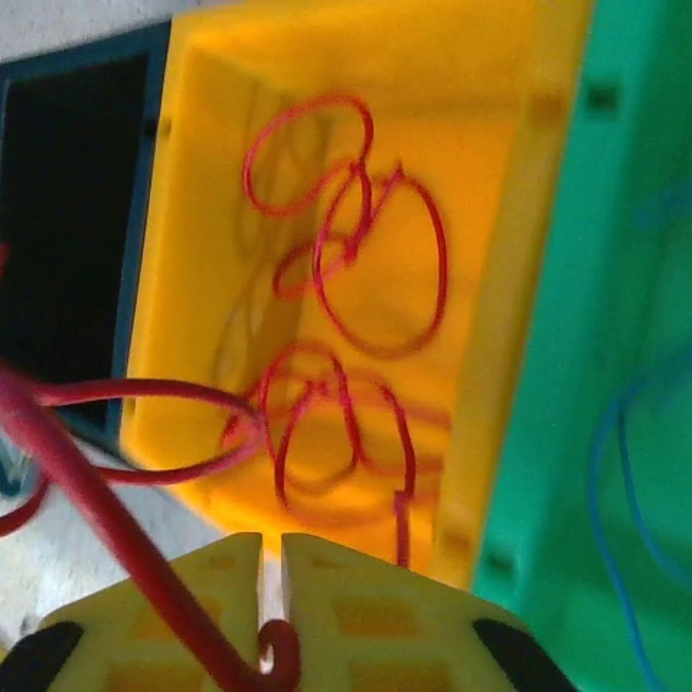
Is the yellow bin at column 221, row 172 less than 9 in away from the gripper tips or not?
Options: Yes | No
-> Yes
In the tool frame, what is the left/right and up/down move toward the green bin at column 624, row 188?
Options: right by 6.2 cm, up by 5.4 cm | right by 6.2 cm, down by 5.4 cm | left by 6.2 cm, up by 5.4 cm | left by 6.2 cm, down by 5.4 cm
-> right by 6.2 cm, up by 5.4 cm
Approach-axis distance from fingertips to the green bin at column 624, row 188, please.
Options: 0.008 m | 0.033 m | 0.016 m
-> 0.033 m
